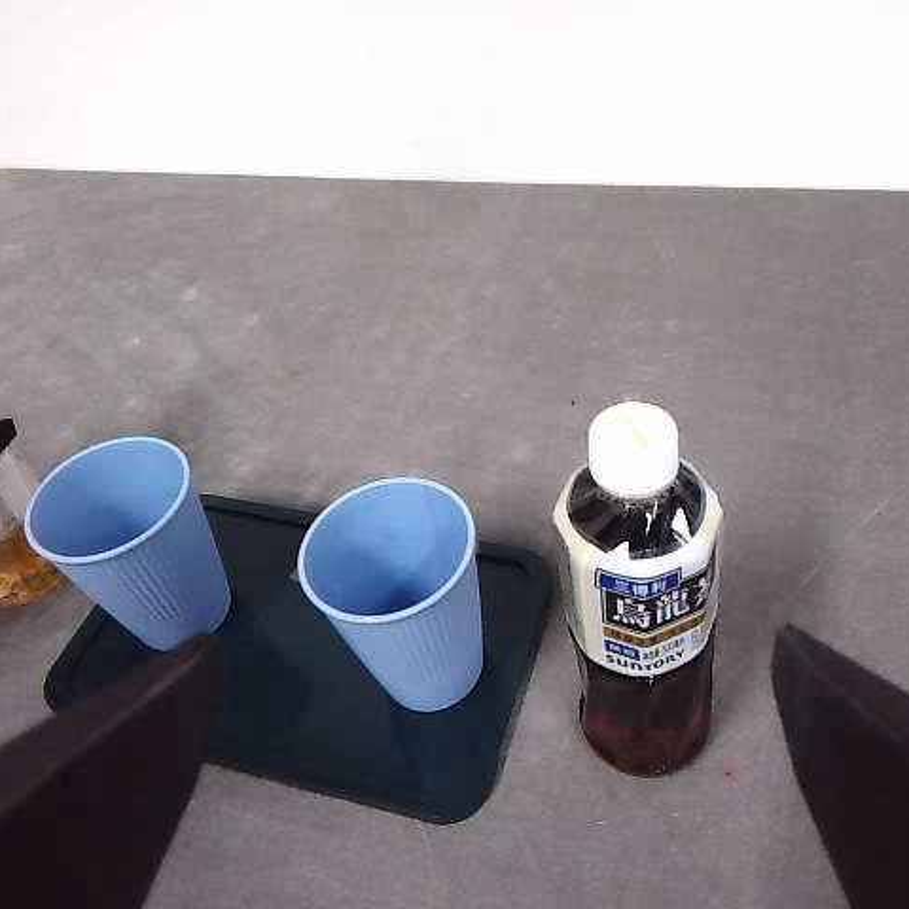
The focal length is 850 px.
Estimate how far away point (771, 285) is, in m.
0.657
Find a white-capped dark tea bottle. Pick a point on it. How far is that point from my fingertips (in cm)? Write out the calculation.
Where the fingertips would meet: at (503, 656), depth: about 12.3 cm
White-capped dark tea bottle: at (637, 597), depth: about 30.4 cm
Forward = object depth - fingertip depth = 30.4 - 12.3 = 18.1 cm
Right of the fingertips: about 4.9 cm
Down from the fingertips: about 2.2 cm
Distance = sqrt(forward^2 + right^2 + down^2) = sqrt(18.1^2 + 4.9^2 + 2.2^2) = 18.9 cm
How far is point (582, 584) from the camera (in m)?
0.315
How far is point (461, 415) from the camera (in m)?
0.602
